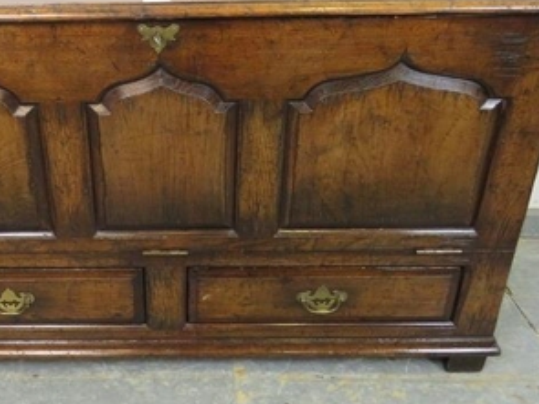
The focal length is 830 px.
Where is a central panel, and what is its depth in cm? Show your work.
Pixel: (163, 156)
Edge pixels: (154, 72), (172, 229)
Span in pixels = √((172 − 154)² + (229 − 72)²) = 158 px
True span ≈ 25.0 cm
Distance = focal length × true span / span in pixels = 830 × 25.0 / 158 = 131.3 cm
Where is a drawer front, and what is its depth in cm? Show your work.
Pixel: (322, 295)
Edge pixels: (190, 297), (455, 293)
Span in pixels = √((455 − 190)² + (297 − 293)²) = 265 px
True span ≈ 45.9 cm
Distance = focal length × true span / span in pixels = 830 × 45.9 / 265 = 143.8 cm
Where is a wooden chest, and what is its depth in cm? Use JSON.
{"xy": [170, 147], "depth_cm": 130.4}
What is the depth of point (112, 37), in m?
1.225
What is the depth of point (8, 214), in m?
1.372
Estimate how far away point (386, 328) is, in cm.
146.1
